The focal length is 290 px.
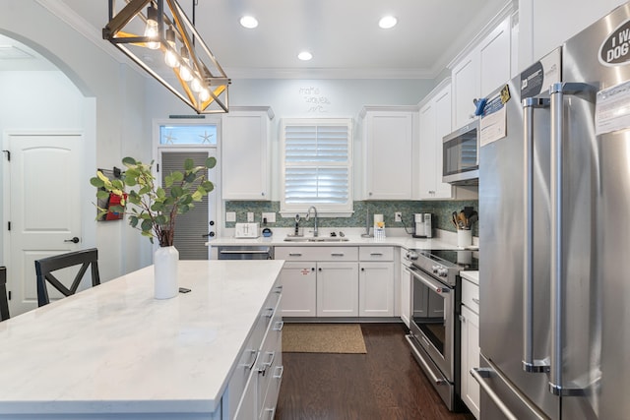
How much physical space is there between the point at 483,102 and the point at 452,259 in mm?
1215

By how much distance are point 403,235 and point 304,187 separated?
1464mm

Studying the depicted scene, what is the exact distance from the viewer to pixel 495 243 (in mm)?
1200

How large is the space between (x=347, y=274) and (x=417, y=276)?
950 mm

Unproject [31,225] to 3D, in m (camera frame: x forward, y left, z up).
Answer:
(3.40, 3.34, -0.19)

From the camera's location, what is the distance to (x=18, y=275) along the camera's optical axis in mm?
3414

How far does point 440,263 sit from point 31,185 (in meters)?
4.47

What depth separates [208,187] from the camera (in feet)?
4.55

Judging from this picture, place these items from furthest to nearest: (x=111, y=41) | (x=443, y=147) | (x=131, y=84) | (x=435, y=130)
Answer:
1. (x=131, y=84)
2. (x=435, y=130)
3. (x=443, y=147)
4. (x=111, y=41)

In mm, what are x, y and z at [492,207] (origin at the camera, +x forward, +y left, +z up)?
(1226, -753, 13)

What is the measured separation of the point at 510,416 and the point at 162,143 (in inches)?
172

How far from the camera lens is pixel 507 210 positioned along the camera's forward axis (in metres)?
1.12

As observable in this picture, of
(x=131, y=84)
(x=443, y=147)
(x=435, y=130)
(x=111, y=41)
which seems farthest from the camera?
(x=131, y=84)

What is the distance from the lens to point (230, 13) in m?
2.70

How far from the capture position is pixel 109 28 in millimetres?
1049

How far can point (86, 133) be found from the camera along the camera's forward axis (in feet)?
10.2

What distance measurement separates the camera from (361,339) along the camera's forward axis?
2943 millimetres

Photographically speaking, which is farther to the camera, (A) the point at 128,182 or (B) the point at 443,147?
(B) the point at 443,147

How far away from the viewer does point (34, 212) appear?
3.39m

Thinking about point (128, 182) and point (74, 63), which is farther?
point (74, 63)

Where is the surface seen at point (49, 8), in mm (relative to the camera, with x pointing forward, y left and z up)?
(2525, 2318, 1763)

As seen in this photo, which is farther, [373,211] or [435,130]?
[373,211]

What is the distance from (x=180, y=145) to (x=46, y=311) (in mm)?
3123
